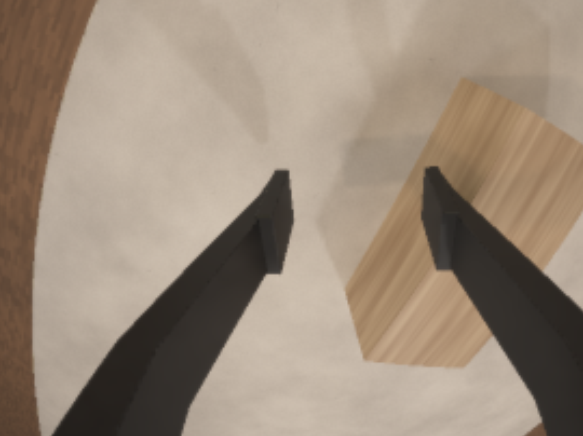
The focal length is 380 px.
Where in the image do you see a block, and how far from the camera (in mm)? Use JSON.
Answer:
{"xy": [506, 186], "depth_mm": 115}

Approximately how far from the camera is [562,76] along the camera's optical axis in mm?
140

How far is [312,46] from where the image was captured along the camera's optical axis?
0.437 feet

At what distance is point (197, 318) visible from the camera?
8.3 centimetres

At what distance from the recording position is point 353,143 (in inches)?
6.10

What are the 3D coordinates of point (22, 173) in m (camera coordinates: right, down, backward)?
(-0.898, -0.095, -1.067)

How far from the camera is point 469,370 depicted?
0.256m

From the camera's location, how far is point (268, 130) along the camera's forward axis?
0.494ft

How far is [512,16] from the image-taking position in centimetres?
12.6

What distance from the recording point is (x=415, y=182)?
15.7cm

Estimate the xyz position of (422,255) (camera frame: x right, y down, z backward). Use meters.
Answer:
(0.048, 0.015, -0.138)
